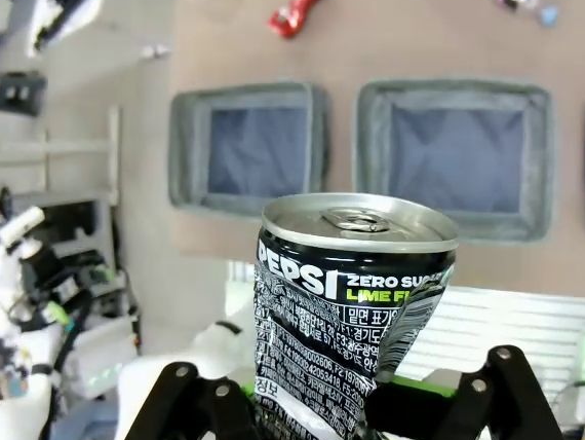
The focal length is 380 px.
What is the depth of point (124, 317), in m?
2.15
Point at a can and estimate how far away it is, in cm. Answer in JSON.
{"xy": [353, 267], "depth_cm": 9.2}
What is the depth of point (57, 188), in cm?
221.2
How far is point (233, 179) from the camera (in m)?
0.69
